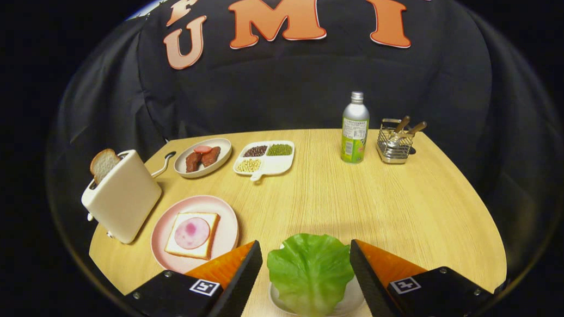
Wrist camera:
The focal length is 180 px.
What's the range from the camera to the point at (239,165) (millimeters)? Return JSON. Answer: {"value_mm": 470}
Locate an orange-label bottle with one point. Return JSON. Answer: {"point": null}
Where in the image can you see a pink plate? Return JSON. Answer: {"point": [226, 230]}
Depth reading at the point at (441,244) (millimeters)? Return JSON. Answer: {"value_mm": 180}
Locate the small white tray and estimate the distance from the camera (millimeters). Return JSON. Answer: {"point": [353, 300], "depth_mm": 145}
